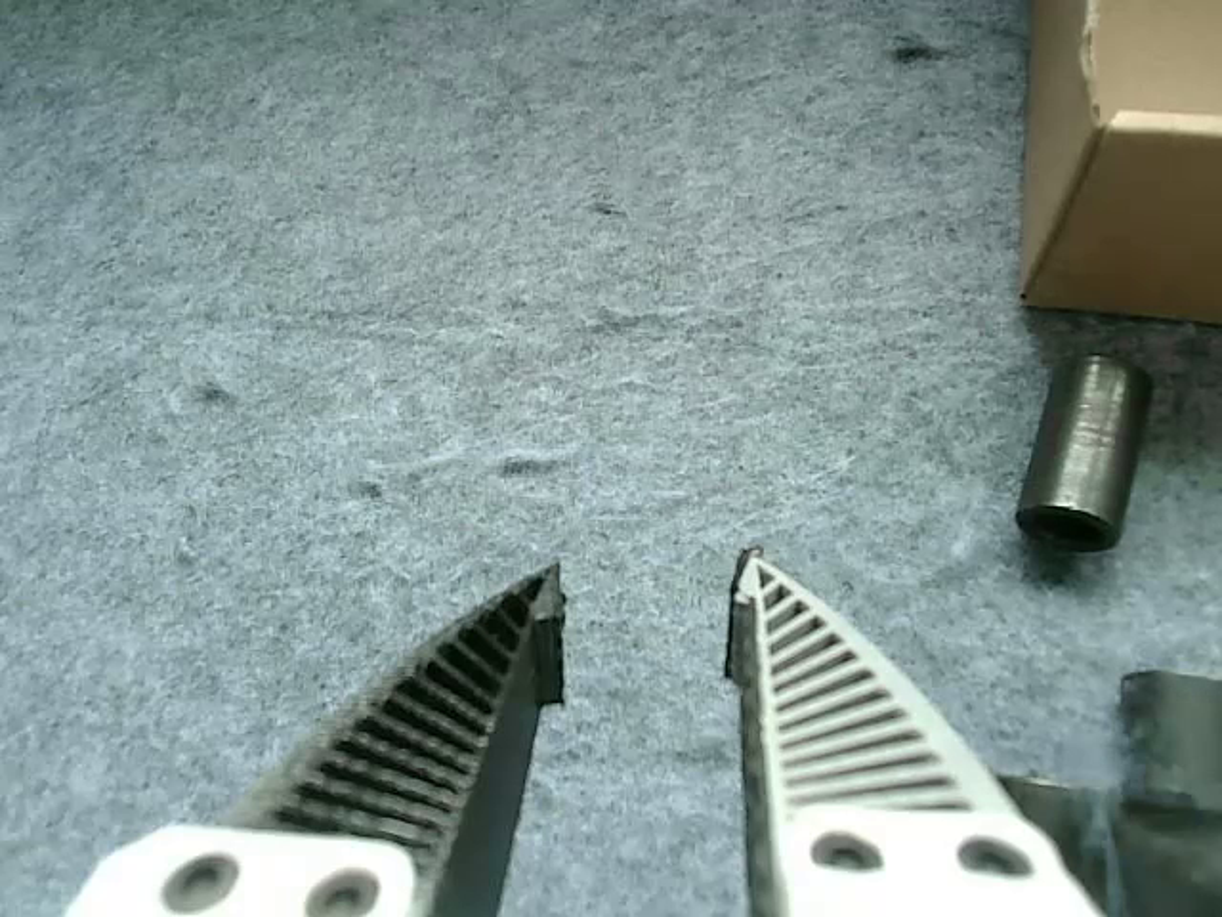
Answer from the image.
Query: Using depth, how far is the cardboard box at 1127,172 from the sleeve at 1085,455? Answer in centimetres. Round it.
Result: 5
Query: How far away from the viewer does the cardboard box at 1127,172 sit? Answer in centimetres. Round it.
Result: 15
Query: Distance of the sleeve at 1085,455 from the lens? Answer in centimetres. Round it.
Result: 16
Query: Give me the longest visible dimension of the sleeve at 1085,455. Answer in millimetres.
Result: 35
